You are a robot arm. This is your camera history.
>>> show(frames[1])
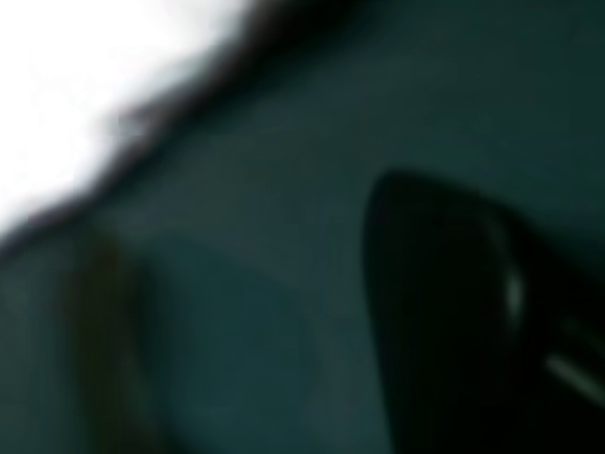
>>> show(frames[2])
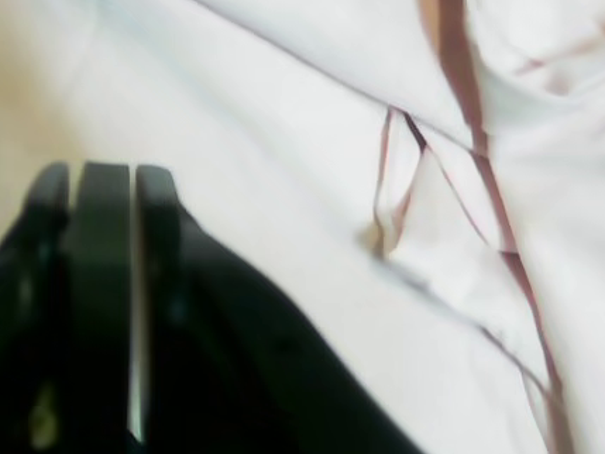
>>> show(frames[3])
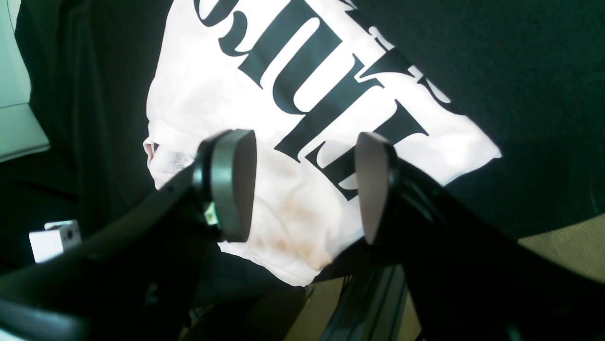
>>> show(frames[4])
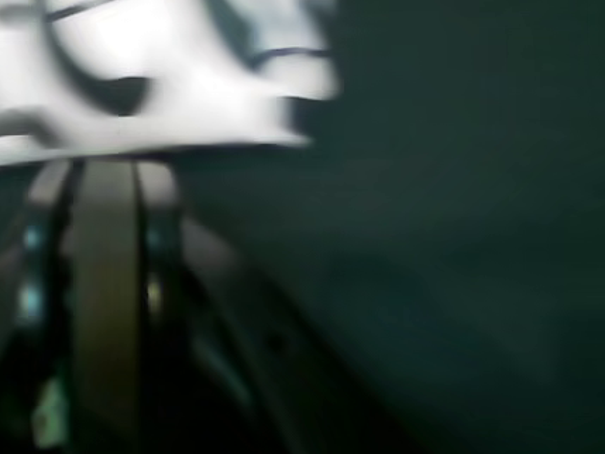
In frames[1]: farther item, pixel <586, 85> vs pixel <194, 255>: pixel <194, 255>
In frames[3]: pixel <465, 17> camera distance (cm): 15.1
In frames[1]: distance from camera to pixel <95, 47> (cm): 13.9
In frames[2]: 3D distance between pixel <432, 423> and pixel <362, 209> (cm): 5.5
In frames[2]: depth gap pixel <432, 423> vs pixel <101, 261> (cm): 10.6
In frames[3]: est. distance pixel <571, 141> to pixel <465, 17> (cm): 9.4
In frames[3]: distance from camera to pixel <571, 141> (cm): 14.6
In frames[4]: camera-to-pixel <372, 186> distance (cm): 21.5
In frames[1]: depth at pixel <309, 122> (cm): 12.2
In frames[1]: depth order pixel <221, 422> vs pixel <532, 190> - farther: pixel <221, 422>
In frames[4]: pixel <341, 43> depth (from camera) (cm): 21.1
